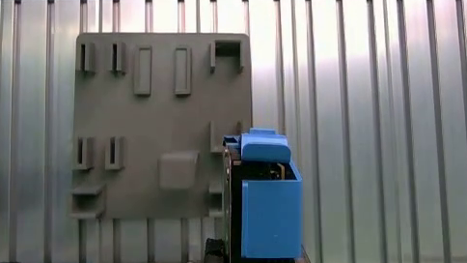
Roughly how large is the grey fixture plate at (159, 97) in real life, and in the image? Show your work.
Real size: about 21.3 cm
Edges: (161, 216), (162, 33)
Size in pixels = sqrt((162 - 161)^2 + (216 - 33)^2) = 183 px
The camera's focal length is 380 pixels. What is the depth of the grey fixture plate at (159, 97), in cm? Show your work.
Distance from the camera = focal length * real size / size in pixels = 380 * 21.3 / 183 = 44.2 cm
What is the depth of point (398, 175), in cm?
46.7
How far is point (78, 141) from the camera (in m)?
0.422
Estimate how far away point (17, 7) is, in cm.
46.0
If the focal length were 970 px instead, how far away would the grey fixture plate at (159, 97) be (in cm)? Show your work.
Distance from the camera = focal length * real size / size in pixels = 970 * 21.3 / 183 = 112.9 cm
